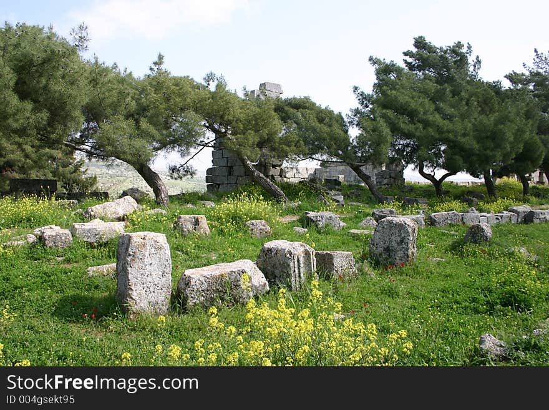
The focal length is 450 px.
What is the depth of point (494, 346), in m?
5.000
